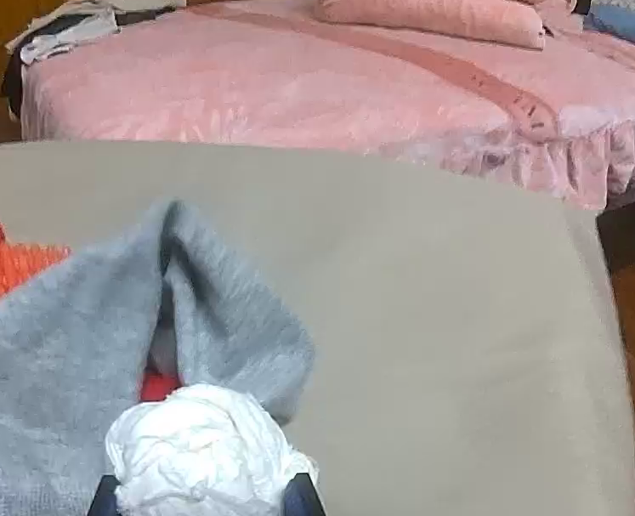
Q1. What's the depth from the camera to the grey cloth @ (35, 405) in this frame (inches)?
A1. 4.6

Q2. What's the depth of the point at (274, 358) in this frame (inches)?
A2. 6.4

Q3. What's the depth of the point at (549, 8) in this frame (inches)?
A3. 69.7

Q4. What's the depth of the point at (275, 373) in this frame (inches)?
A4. 6.3

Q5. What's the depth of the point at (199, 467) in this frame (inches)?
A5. 3.9

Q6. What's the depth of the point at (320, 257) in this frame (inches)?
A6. 11.2

